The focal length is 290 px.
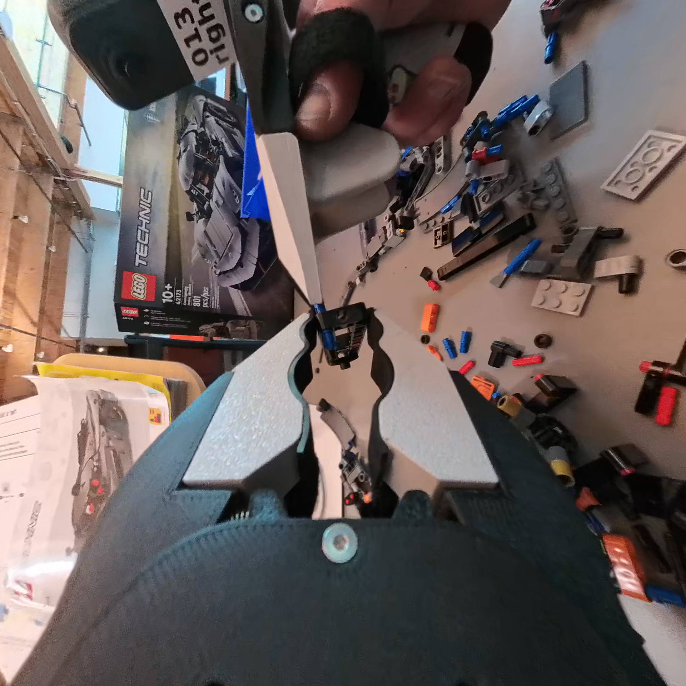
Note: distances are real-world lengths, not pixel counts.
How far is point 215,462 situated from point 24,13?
25.155ft

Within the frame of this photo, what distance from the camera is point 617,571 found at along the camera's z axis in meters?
0.123

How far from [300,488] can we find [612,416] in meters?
0.314

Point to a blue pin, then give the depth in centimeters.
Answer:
[327, 336], 12.7 centimeters

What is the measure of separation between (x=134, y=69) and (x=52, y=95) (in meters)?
7.446

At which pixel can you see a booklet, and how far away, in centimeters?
[74,446], 31.6 centimeters

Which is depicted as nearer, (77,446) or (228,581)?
(228,581)

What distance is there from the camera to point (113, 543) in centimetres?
5.3

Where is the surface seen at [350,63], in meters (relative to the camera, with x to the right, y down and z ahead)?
(0.003, -0.100, 0.103)

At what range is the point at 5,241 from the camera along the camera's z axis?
4.231 m

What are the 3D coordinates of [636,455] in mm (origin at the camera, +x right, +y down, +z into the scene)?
(119, 46, 117)

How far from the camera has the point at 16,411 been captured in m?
0.371

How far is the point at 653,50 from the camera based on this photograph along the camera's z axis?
12.8cm

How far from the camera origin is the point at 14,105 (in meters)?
4.152

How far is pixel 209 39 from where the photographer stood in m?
0.153

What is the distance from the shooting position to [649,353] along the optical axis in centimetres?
12.4

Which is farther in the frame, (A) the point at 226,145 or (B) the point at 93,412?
(A) the point at 226,145

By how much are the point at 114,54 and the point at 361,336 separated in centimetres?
18.1

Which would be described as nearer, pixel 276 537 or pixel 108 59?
pixel 276 537
